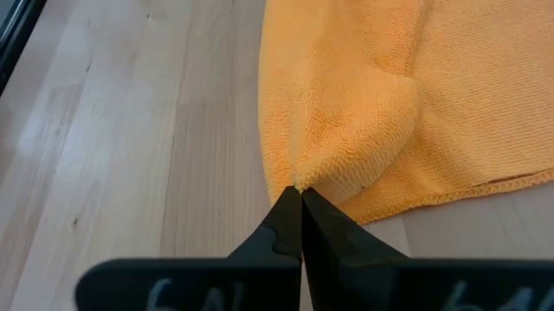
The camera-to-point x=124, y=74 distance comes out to 24.7 cm.
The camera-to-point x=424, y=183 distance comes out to 15.3 cm.
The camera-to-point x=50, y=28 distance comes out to 30.2 cm.
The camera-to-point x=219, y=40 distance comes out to 24.2 cm.
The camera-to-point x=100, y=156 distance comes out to 21.1 cm.
